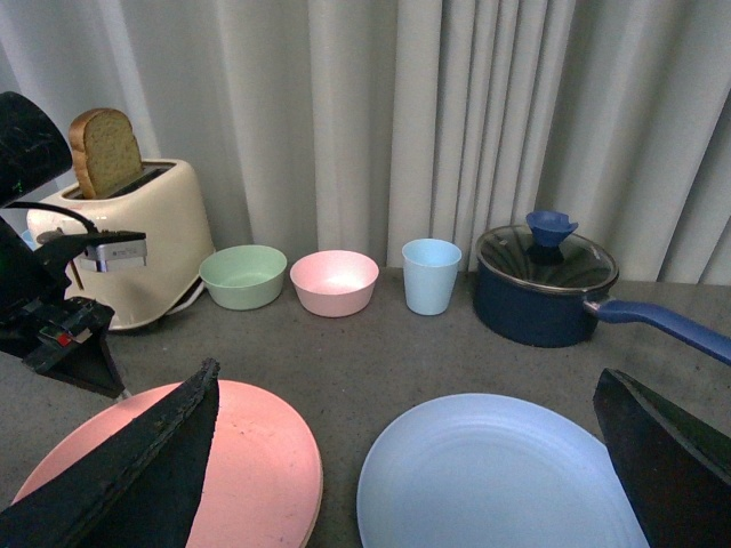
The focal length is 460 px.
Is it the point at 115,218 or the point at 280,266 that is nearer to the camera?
the point at 115,218

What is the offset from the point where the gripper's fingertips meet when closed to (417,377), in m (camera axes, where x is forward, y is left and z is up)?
(0.396, -0.048, -0.084)

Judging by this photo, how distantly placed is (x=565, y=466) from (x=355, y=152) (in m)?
0.44

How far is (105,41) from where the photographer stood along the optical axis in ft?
1.93

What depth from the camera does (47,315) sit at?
12.17 inches

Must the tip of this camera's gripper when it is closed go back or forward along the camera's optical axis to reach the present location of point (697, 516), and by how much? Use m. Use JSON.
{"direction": "back", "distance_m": 0.027}

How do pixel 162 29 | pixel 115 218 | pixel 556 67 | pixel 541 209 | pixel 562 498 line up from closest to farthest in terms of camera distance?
pixel 562 498 → pixel 115 218 → pixel 556 67 → pixel 162 29 → pixel 541 209

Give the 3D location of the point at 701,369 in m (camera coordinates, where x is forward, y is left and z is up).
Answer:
(0.509, -0.380, -0.102)

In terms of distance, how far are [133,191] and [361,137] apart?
0.958 ft

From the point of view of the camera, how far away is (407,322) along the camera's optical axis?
583 mm

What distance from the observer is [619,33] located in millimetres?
520

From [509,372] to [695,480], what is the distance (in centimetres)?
45.1

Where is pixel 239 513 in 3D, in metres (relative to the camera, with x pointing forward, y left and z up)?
(0.348, 0.098, -0.180)

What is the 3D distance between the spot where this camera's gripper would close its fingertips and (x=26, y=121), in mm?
305

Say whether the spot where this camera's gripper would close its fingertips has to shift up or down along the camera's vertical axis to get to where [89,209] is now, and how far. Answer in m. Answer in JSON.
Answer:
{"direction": "up", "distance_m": 0.097}

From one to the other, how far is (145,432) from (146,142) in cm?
66.1

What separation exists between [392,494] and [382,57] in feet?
1.64

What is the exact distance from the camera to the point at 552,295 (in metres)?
0.50

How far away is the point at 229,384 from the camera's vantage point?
1.412ft

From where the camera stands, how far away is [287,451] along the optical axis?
385 mm

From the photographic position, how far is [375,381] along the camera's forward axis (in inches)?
19.30

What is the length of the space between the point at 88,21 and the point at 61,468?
1.803ft

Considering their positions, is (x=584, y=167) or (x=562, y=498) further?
(x=584, y=167)

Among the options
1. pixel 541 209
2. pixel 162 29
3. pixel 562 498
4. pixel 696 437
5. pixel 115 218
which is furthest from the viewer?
pixel 541 209

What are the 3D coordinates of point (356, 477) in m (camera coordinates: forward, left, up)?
(0.390, 0.008, -0.171)

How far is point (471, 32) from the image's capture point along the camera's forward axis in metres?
0.51

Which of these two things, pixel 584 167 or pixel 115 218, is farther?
pixel 584 167
